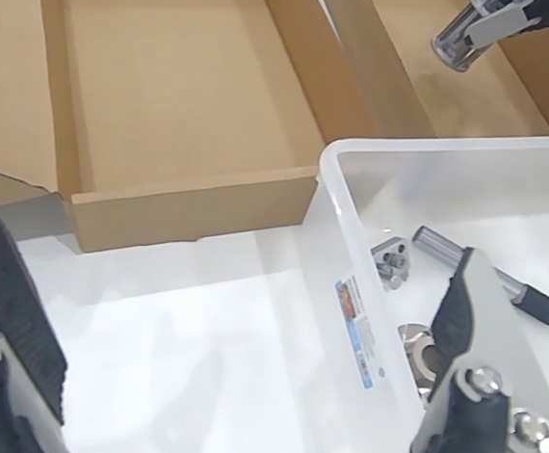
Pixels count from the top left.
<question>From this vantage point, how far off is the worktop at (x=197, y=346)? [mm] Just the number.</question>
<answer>287</answer>
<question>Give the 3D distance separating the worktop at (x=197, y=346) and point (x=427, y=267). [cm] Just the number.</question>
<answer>19.0</answer>
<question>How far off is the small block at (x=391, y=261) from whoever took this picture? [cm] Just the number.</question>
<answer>35.0</answer>
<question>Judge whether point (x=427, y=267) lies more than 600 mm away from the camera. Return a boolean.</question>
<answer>False</answer>
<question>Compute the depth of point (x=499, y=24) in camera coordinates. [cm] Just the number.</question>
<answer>36.8</answer>
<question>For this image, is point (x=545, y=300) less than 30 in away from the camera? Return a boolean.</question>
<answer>True</answer>
